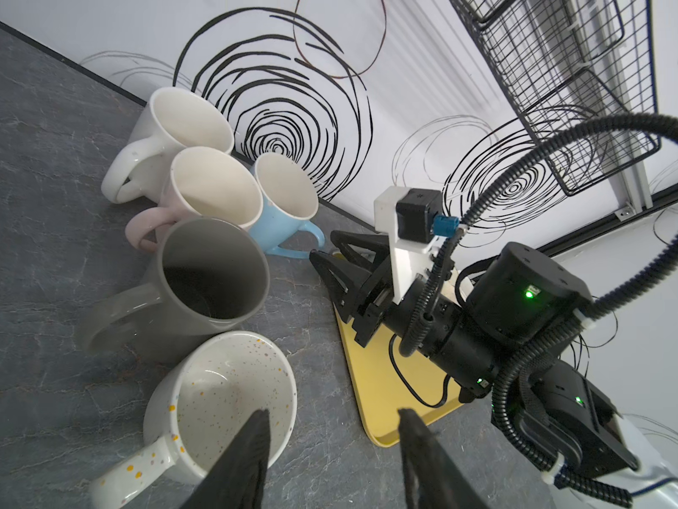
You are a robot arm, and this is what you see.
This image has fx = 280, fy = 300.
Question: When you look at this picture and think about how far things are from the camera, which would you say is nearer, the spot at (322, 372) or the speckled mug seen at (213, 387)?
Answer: The speckled mug seen at (213, 387)

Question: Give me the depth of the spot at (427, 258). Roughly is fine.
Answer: 25 cm

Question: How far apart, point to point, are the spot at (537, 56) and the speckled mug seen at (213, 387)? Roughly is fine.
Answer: 54 cm

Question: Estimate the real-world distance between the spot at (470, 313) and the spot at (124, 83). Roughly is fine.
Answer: 48 cm

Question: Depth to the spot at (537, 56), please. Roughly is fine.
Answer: 38 cm

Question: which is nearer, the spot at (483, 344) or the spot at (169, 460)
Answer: The spot at (169, 460)

